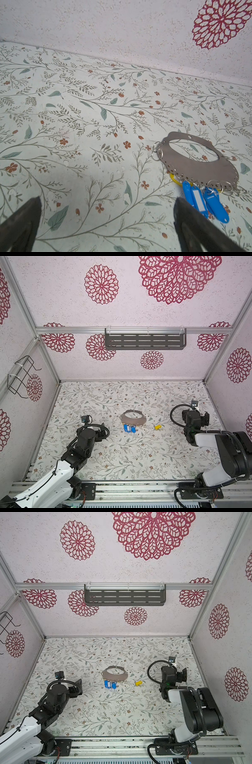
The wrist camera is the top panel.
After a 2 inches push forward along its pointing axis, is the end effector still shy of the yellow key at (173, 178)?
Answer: Yes.
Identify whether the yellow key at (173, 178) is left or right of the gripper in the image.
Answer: Right.
